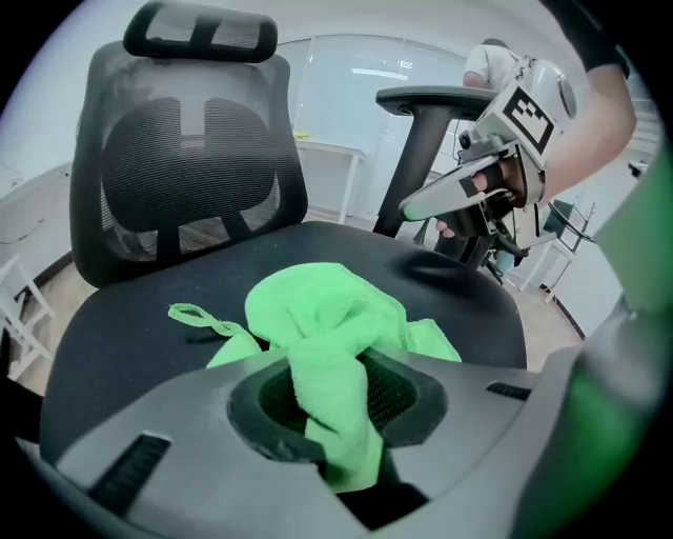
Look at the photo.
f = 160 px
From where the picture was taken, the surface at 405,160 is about 24cm away.
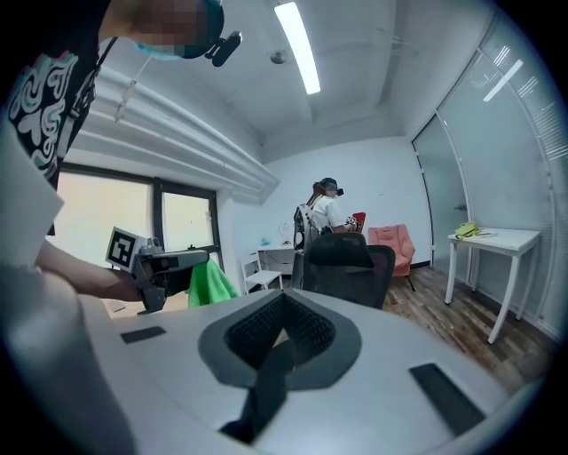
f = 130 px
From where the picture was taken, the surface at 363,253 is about 56cm away.
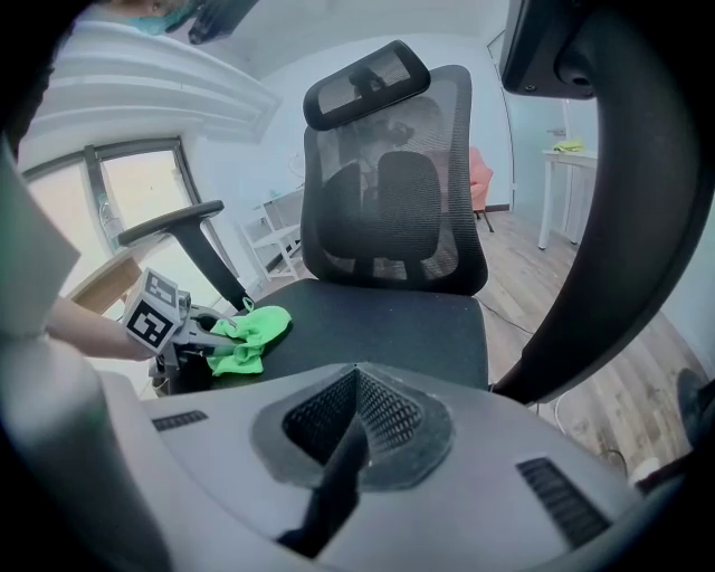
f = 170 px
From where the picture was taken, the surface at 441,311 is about 26cm away.
